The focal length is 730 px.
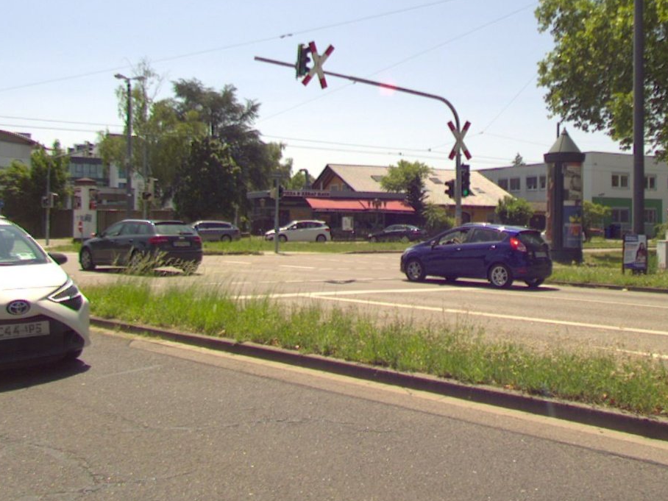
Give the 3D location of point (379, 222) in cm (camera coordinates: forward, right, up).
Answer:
(6640, 426, 251)

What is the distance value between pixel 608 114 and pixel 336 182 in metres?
47.2

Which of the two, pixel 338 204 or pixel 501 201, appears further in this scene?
pixel 501 201

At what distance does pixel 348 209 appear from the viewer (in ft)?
238

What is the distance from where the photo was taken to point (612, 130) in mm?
31552

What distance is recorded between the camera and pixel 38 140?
62.0 metres

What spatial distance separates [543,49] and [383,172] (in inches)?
1344

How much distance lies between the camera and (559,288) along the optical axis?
1564 cm

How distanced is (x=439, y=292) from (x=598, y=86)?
2202cm

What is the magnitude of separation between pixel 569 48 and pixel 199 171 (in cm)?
3401

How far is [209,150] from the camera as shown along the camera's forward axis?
192 feet

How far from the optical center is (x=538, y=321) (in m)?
9.71

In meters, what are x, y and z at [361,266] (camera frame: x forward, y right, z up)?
(22.59, 0.90, -0.46)

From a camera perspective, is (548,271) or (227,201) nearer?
(548,271)

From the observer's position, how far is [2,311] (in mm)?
7872

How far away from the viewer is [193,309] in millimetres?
8908

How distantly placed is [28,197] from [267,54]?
4591 cm

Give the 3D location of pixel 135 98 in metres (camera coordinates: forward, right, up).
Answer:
(57.94, -15.12, 11.43)

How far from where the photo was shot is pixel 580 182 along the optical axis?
95.6 feet

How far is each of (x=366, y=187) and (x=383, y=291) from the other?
50.9 m

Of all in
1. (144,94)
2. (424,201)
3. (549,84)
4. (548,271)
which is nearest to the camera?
(548,271)

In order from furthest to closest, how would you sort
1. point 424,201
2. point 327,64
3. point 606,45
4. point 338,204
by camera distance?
point 424,201 → point 338,204 → point 606,45 → point 327,64

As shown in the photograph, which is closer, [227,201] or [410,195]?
[227,201]
